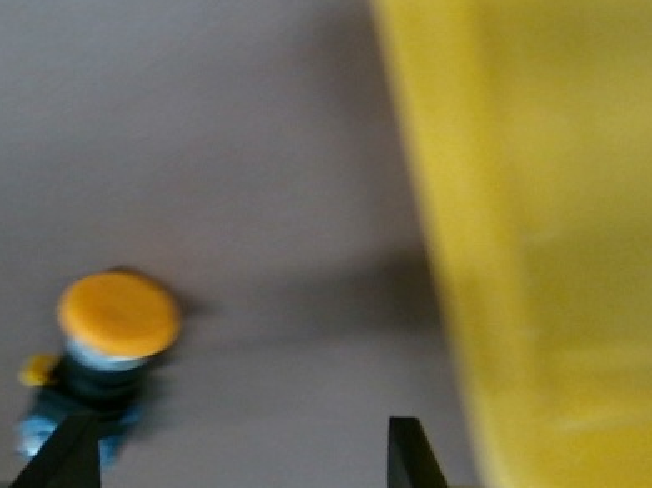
What's the distance to the button located at (112, 342) from the camera position (centimetres)? Answer in a sentence. -> The button located at (112, 342) sits about 22.1 cm away.
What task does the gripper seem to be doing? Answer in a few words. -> Reaching for a small part
From where the camera stands, is the spot at (434, 302) or the spot at (462, 180) closer? Answer in a sentence. -> The spot at (462, 180) is nearer.
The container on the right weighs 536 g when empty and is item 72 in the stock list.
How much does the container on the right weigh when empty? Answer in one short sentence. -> It weighs 536 g when empty.
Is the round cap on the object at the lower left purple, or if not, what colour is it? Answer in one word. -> Orange
Please estimate how far the spot at (462, 180) lies from the button located at (112, 342). Give it in centimetres. Tell me briefly. -> Straight line: 13.0 cm.
Figure out whether the spot at (641, 64) or the spot at (310, 275) is nearer the camera. Tell me briefly. -> the spot at (641, 64)
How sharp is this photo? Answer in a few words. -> Blurry and out of focus
